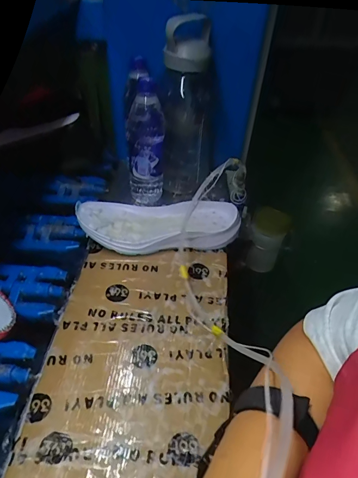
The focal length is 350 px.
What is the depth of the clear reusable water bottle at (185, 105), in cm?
64.5
